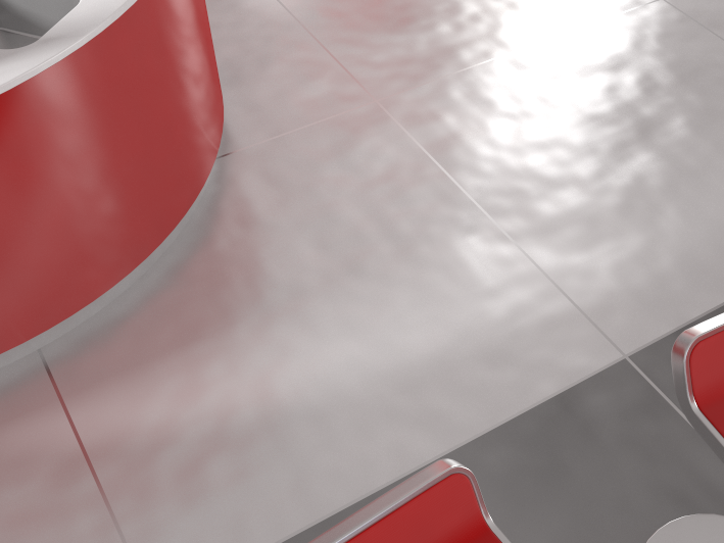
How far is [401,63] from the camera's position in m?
3.78

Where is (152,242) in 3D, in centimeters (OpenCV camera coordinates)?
(-66, -9, 291)

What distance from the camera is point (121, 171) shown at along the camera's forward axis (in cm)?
266

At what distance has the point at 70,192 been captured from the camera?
2531 mm

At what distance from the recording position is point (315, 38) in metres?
3.93

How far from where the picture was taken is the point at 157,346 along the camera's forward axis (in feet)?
9.14

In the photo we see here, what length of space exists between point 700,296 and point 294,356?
1.30m

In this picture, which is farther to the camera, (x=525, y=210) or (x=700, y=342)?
(x=525, y=210)

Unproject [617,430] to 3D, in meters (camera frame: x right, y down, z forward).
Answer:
(0.72, 0.45, 2.51)

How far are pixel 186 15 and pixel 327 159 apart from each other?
0.77 m

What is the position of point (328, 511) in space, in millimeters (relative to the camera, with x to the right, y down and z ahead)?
(-89, 634, 2376)

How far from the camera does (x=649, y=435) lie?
250 cm

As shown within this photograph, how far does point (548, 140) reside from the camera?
134 inches

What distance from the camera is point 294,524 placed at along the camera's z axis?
236 centimetres

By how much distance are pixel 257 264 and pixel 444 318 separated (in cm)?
65

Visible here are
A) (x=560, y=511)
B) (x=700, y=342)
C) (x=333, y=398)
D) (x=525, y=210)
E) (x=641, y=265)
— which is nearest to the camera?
(x=700, y=342)

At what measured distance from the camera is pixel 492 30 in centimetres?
394

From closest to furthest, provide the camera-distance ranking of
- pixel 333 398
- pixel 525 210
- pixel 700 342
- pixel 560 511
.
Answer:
pixel 700 342, pixel 560 511, pixel 333 398, pixel 525 210

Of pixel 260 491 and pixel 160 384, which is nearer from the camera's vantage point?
pixel 260 491

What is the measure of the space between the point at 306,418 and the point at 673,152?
1.75 metres

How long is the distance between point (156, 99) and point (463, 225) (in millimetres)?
1082

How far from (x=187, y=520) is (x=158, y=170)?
1067 millimetres

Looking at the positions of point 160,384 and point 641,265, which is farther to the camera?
point 641,265
